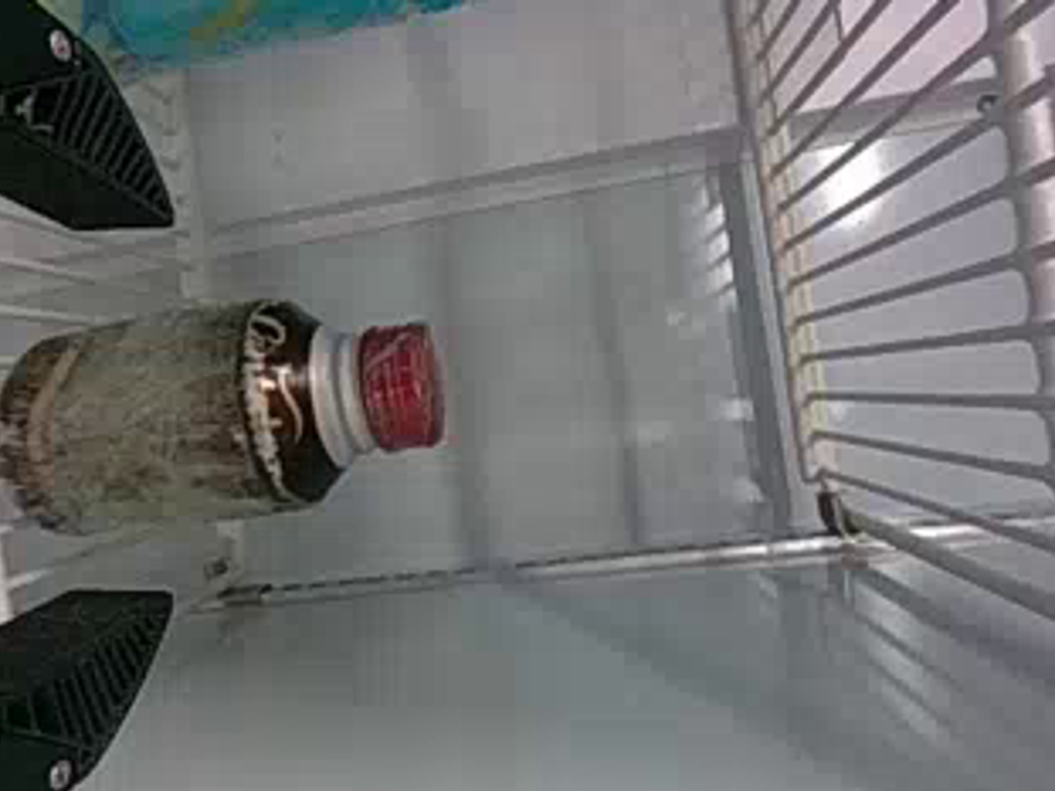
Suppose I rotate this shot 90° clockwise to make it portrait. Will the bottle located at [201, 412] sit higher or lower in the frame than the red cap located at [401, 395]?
Higher.
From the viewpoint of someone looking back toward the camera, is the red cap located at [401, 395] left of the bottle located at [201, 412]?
Yes.
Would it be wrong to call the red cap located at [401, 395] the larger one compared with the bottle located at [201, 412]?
Yes.
